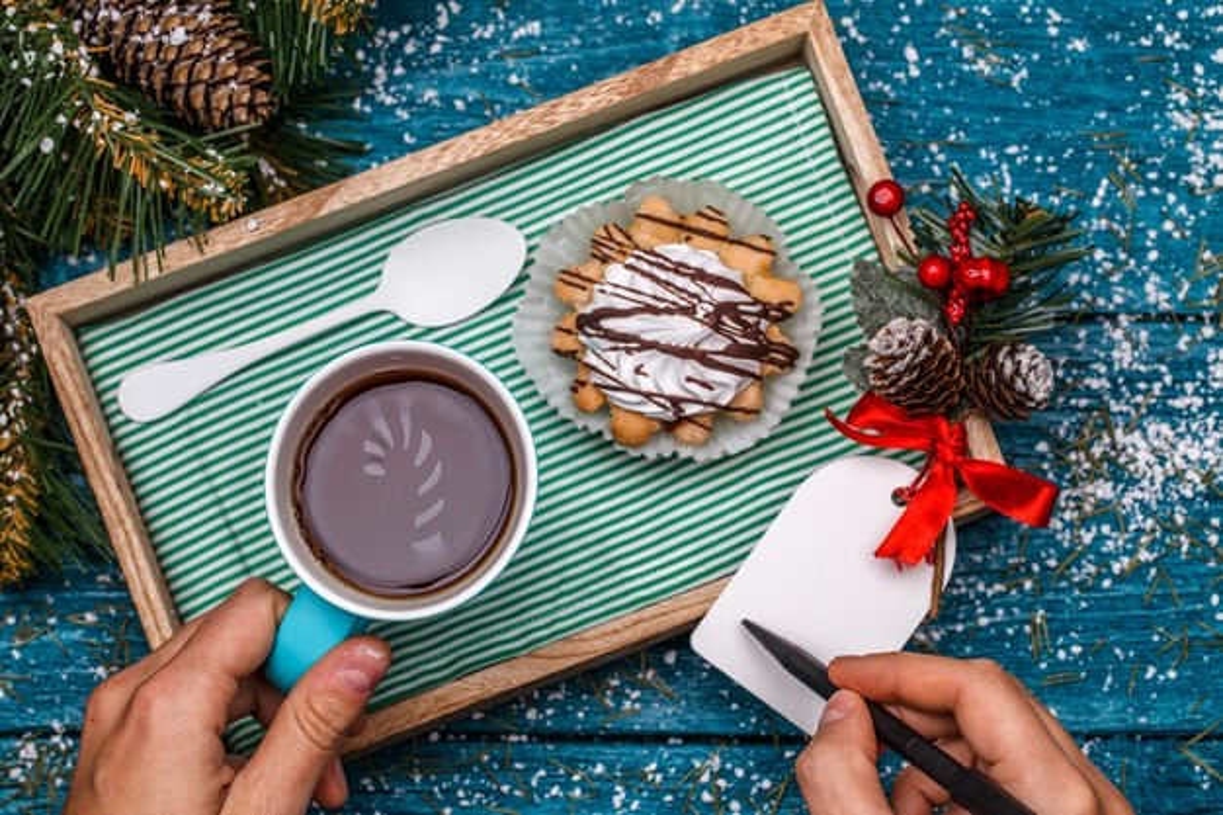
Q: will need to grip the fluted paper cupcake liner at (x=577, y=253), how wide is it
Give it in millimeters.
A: Approximately 97 mm
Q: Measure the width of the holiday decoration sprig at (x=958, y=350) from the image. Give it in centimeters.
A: Approximately 6.5 cm
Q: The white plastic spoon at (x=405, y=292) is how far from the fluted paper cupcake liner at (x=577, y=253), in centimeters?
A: Approximately 5.9 cm
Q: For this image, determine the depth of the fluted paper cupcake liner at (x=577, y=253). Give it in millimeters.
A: Approximately 595 mm
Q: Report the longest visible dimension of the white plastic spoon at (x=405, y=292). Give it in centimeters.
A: Approximately 14.5 cm
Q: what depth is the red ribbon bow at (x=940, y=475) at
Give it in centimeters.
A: Approximately 57.4 cm
